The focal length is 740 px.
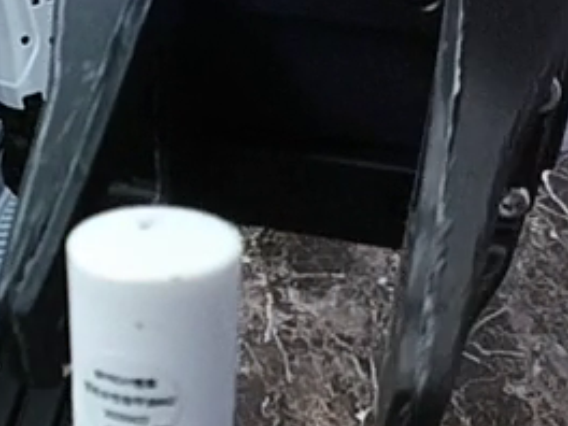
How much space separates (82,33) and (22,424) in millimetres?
387

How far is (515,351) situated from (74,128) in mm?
457

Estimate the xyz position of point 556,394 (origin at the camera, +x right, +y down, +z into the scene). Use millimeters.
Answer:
(185, 119, 465)

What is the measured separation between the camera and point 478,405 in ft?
1.50

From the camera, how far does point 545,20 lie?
0.10 meters

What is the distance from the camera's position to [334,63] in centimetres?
13.7

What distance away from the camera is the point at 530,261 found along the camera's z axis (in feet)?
1.86

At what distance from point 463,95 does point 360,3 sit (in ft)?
0.13

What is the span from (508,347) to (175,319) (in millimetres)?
476

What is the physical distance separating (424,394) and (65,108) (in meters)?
0.06

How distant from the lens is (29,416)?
0.43 metres

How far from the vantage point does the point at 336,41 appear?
13.4 cm

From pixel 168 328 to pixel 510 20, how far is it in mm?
70

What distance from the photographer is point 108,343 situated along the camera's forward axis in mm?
60

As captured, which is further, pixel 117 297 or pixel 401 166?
pixel 401 166

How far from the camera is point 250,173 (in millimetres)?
150

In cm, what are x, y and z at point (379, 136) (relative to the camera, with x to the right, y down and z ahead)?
(1.9, -1.5, 14.3)

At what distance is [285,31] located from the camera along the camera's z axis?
13.4cm

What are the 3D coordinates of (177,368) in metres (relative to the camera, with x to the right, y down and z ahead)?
(-0.009, 0.013, 0.061)
